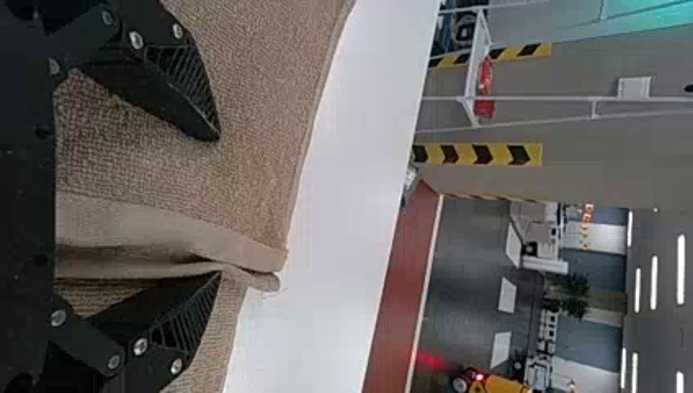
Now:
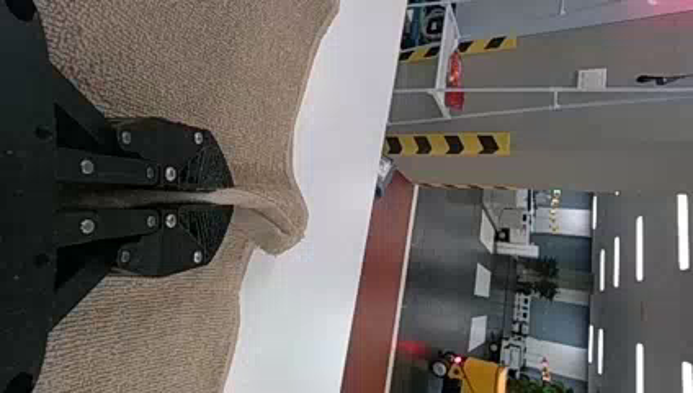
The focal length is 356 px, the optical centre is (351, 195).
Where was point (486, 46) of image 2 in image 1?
[519, 53]
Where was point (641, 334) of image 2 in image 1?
[681, 362]
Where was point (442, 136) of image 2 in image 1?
[470, 146]
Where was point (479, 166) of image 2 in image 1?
[509, 177]
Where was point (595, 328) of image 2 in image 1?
[629, 351]
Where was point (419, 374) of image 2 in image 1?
[438, 388]
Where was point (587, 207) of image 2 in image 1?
[622, 223]
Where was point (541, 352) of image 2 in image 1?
[569, 374]
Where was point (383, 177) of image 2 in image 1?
[407, 186]
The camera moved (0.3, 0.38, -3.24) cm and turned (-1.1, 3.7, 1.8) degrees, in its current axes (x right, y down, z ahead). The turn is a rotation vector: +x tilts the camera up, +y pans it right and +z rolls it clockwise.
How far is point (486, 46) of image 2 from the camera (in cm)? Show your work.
Match in image 1: (519, 53)
Lens distortion: small
Corrected for the turn = (519, 53) rotated by (1.1, -3.7, -1.8) degrees = (488, 44)
Parallax in x = 488 - 486 = 2 px, too small to triangulate
Estimated depth ≈ 212.5 cm
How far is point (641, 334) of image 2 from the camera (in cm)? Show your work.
Match in image 1: (681, 362)
Lens distortion: small
Corrected for the turn = (681, 362) rotated by (1.1, -3.7, -1.8) degrees = (643, 335)
Parallax in x = 643 - 641 = 2 px, too small to triangulate
Estimated depth ≈ 646.0 cm
